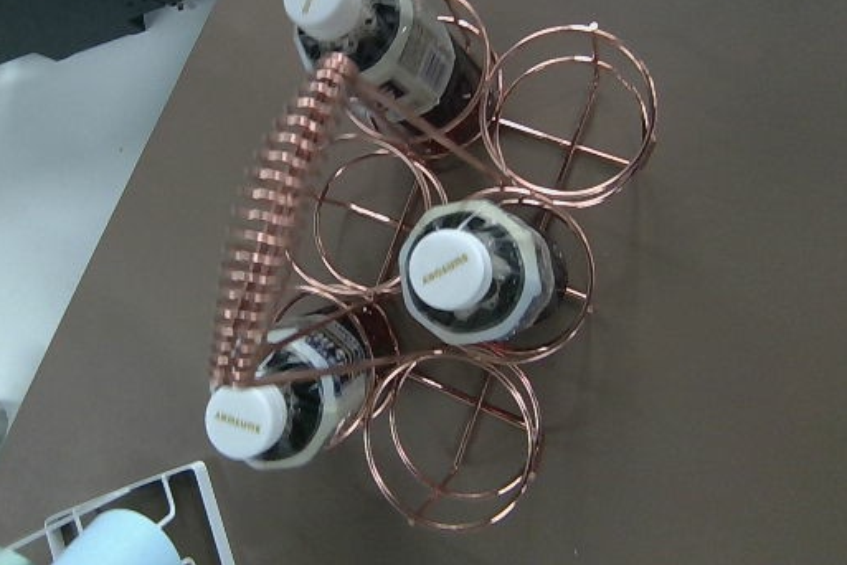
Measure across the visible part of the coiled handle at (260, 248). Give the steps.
Actual span ≈ 15.7 cm
Opposite edges: (213, 387), (325, 59)
Span in pixels = √((325 - 213)² + (387 - 59)²) = 347 px
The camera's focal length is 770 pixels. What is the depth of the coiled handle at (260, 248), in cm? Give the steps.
Distance from the camera = focal length × actual span / span in pixels = 770 × 15.7 / 347 = 34.8 cm
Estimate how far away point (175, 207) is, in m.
0.576
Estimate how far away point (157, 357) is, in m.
0.565
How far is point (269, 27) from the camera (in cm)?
57.1
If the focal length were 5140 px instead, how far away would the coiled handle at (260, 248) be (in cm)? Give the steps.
Distance from the camera = focal length × actual span / span in pixels = 5140 × 15.7 / 347 = 232.6 cm
